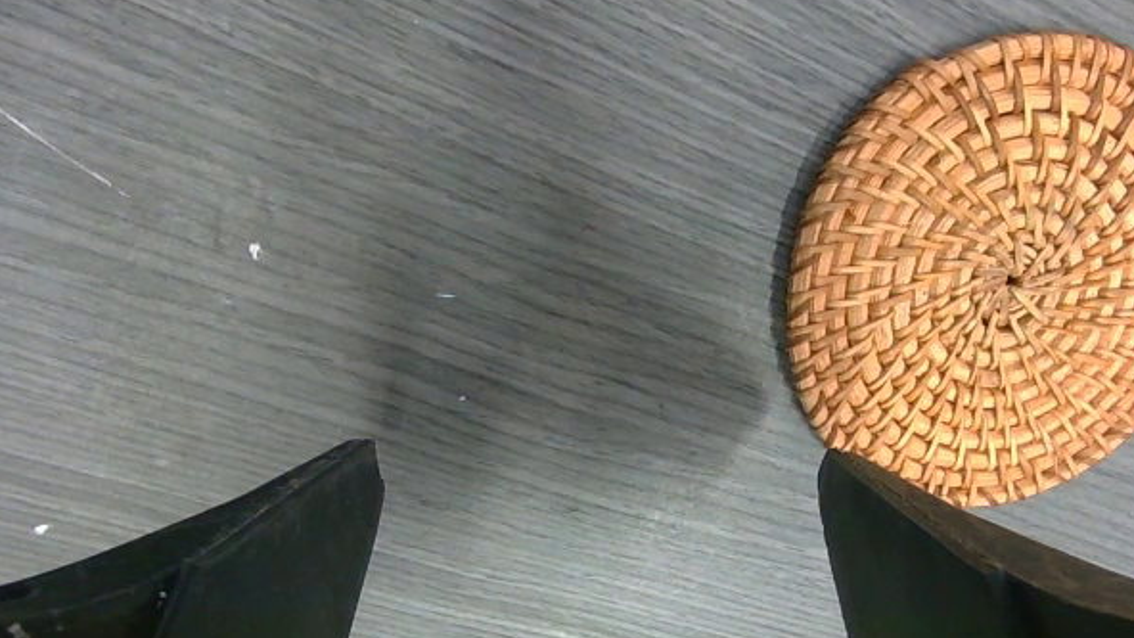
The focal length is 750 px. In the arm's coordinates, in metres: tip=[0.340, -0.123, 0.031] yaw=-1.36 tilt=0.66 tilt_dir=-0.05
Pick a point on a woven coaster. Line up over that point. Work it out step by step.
Woven coaster: pixel (1002, 284)
Spot straight below the gripper: (584, 434)
Gap right in the image ≈ 0.092 m
Gap up in the image ≈ 0.033 m
Image right, in the arm's axes = (cos(yaw), sin(yaw)) = (cos(-1.36), sin(-1.36)) = (0.209, -0.978)
Image up, in the arm's axes = (-sin(yaw), cos(yaw)) = (0.978, 0.209)
Move = gap right * image right + gap up * image up = 0.092 * (0.209, -0.978) + 0.033 * (0.978, 0.209) = (0.052, -0.083) m
Target = tip + move = (0.340, -0.123) + (0.052, -0.083) = (0.392, -0.206) m
Distance to move = sqrt(0.052^2 + (-0.083)^2) = 0.098 m
Lined up to begin with (within 0.02 m)? 0.098 >= 0.02, so no
